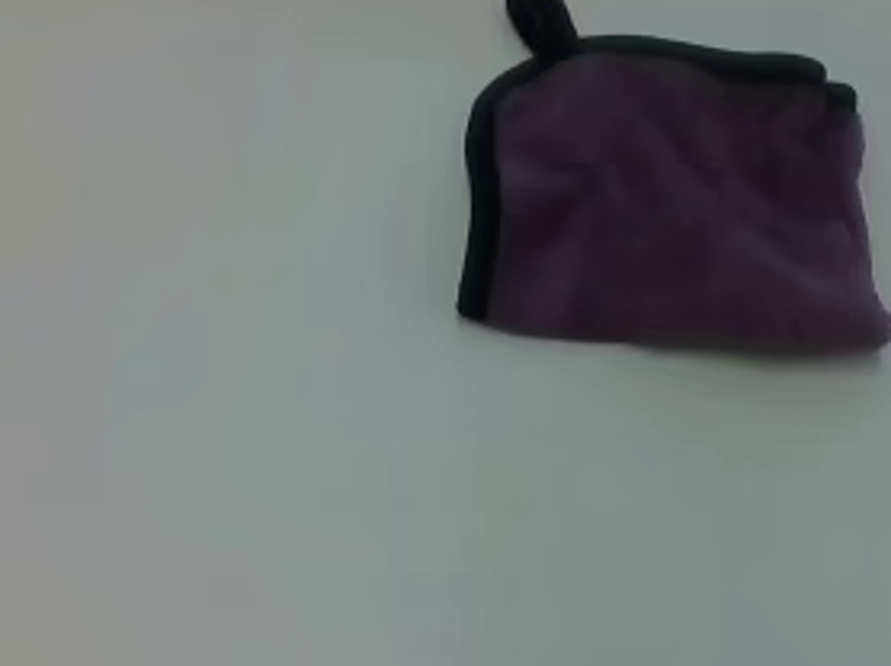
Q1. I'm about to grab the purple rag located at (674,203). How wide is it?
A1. about 4.8in

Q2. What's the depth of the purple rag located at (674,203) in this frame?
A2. about 22.9in

